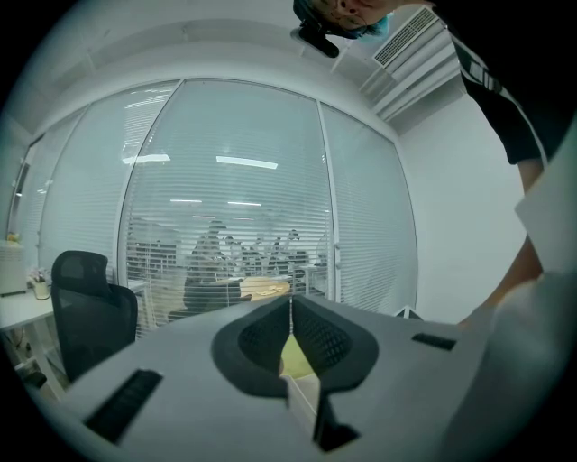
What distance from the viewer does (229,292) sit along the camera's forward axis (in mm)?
530

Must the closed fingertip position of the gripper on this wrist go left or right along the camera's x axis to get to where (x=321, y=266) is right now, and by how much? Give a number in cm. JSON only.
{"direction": "right", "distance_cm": 15.3}

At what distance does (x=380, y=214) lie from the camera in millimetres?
882

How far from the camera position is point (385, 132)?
1.190 m

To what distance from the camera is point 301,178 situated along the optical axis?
27.68 inches

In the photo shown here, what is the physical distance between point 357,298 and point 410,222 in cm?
94.6

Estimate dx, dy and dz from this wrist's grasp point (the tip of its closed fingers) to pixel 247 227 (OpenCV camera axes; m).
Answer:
(-0.194, -0.060, 0.475)

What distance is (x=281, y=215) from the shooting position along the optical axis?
25.18 inches

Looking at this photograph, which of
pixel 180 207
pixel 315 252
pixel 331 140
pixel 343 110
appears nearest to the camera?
pixel 180 207

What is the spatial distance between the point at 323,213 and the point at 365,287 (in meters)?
0.538

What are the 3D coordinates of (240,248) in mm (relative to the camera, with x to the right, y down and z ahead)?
(-214, 83, 566)

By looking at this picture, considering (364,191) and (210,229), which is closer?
(210,229)

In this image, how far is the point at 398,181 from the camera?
106.4 centimetres

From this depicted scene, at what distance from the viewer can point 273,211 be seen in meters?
0.629

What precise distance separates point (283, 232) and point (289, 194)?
19.4cm

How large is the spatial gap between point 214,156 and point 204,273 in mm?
545

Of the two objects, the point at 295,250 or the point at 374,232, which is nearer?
the point at 295,250

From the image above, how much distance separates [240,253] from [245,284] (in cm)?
14.1

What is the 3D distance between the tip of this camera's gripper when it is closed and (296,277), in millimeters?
546

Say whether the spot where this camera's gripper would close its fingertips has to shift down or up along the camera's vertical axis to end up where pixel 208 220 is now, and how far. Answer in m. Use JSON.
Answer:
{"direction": "up", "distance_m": 0.091}

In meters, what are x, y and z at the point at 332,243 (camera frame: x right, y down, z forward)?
(0.226, 0.074, 0.705)

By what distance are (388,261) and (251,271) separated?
92.9cm

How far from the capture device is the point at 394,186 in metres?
1.022

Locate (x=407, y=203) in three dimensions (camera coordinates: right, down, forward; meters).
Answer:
(1.136, -0.251, 1.071)

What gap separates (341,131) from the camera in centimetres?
88.8

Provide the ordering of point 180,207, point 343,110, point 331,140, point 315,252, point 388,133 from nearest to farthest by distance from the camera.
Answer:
point 180,207, point 315,252, point 331,140, point 343,110, point 388,133
